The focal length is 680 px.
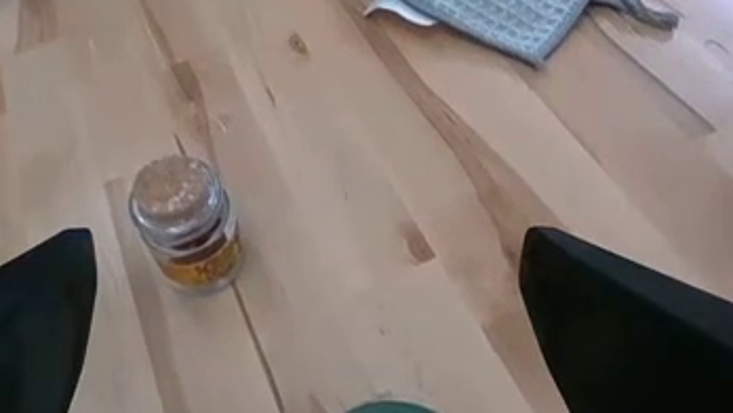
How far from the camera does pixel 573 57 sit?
0.37 meters

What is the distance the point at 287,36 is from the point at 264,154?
0.09 meters

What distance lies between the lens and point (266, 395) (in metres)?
0.28

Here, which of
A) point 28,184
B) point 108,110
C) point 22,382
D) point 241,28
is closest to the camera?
point 22,382

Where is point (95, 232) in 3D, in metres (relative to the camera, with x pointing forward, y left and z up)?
(0.326, 0.135, -0.013)

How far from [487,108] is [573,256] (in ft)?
0.87

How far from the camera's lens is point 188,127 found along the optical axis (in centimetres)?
36.0

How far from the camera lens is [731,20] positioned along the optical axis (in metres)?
0.38

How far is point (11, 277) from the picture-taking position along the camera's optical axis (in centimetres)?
8.1

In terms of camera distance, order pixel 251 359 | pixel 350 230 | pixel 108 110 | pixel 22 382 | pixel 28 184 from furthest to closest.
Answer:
pixel 108 110, pixel 28 184, pixel 350 230, pixel 251 359, pixel 22 382

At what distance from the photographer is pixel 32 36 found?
409 millimetres

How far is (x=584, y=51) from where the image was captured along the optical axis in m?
0.37

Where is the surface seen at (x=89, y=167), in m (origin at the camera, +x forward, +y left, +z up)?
(0.349, 0.149, 0.020)

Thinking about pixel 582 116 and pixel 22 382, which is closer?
pixel 22 382

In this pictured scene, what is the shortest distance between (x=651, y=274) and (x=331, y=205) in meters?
0.24

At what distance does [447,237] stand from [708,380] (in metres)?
0.24

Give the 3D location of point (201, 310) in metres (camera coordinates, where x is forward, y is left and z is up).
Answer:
(0.302, 0.074, -0.046)

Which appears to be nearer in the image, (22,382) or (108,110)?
(22,382)

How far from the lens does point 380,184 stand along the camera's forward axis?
1.096ft

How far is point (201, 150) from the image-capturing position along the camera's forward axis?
0.35 meters

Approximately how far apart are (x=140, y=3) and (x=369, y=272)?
245mm

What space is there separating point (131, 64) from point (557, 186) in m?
0.25

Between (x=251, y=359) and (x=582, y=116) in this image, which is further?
(x=582, y=116)
